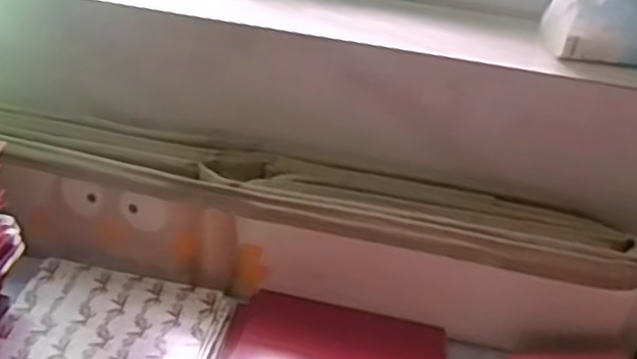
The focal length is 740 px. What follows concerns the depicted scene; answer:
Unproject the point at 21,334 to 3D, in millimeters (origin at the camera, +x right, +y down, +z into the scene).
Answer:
(-247, 129, 603)

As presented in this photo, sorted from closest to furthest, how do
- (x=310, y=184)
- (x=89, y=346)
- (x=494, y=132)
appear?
(x=89, y=346), (x=310, y=184), (x=494, y=132)

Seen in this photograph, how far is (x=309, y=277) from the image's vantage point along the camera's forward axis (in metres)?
0.681

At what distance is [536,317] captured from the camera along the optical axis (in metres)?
0.647

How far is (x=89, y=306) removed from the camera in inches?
25.22

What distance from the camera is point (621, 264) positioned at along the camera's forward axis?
62.2 cm

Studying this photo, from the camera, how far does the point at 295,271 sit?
0.679 meters

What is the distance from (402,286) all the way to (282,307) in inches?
4.41

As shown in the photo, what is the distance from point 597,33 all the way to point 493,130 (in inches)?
15.21

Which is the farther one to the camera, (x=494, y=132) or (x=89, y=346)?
(x=494, y=132)

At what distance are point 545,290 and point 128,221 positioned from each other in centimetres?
37.9

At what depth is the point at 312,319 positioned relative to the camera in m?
0.674

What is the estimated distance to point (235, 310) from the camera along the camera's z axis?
0.667m

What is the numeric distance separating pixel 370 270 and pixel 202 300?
0.508 ft

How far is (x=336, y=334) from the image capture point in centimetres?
66.4

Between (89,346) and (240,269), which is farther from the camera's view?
(240,269)

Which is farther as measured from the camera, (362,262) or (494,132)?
(494,132)

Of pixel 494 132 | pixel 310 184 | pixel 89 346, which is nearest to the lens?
pixel 89 346

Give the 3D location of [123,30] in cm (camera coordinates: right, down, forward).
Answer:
(-20.3, -15.5, 75.2)

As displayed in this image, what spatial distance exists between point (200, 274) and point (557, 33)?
0.397 meters

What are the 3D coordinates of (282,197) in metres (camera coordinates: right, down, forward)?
(-0.033, 0.017, 0.661)

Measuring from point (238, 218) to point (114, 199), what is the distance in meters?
0.120

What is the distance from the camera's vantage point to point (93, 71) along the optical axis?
75.3cm
